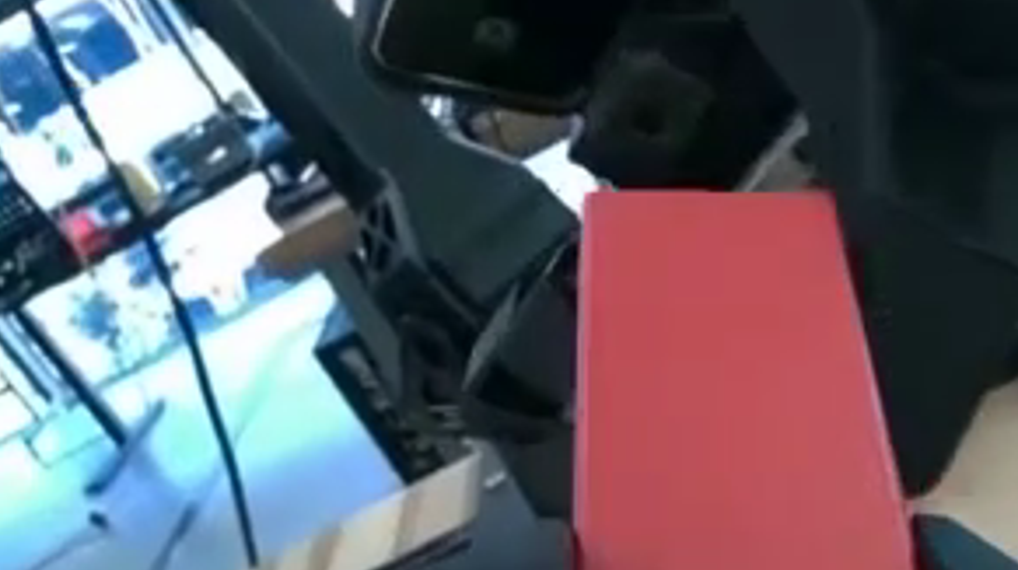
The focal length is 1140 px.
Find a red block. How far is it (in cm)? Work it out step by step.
Location: (739, 512)
Opposite edges: (578, 451), (886, 451)
Apparent span = 886 − 578 = 308 px
Actual span ≈ 2.8 cm
Distance from the camera = focal length × actual span ÷ apparent span = 1140 × 2.8 ÷ 308 = 10.4 cm
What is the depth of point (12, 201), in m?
3.970
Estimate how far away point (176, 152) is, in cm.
390.4
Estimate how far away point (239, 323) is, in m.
4.418
